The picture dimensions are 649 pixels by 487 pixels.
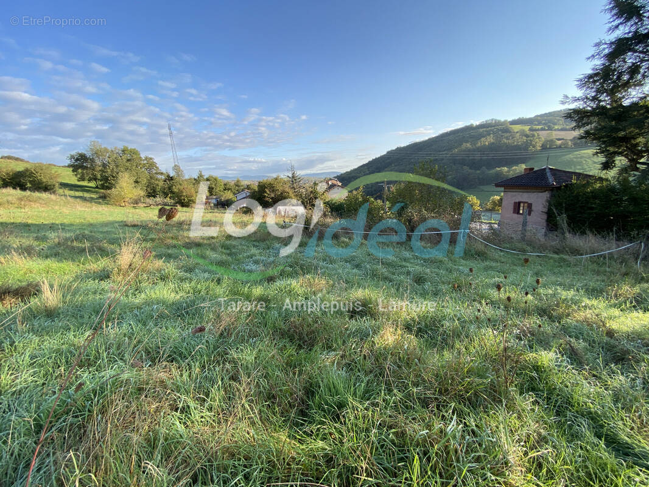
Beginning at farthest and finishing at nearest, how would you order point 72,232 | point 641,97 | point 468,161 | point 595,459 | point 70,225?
point 468,161, point 641,97, point 70,225, point 72,232, point 595,459

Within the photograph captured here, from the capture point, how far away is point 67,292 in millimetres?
2824

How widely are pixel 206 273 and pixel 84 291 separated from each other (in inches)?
57.5

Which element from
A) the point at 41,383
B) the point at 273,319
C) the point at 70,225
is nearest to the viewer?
the point at 41,383

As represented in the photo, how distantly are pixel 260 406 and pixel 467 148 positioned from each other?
59769 millimetres

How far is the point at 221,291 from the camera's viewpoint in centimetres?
312

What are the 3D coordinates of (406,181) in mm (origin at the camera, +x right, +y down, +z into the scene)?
(3572, -2722, 10648)

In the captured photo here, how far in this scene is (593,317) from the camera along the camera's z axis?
2.63 meters

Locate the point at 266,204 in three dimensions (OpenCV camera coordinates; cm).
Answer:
(-610, -406, 2561)

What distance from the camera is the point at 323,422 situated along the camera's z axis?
1.38m

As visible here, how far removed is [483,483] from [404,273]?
3.78 m

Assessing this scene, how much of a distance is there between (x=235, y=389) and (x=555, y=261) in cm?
768

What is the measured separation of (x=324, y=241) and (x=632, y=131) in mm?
15069

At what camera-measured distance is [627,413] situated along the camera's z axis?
1.41 metres

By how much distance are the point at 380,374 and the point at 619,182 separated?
13093mm

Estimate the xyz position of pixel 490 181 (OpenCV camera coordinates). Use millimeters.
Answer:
(27015, -10063, 39750)

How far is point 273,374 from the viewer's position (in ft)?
5.34

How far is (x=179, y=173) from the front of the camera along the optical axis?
37.4m

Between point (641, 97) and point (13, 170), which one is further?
point (13, 170)

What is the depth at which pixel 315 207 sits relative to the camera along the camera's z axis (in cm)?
862

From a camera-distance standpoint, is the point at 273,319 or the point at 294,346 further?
the point at 273,319

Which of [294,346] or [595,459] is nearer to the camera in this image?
[595,459]

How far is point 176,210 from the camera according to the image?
4.20 ft
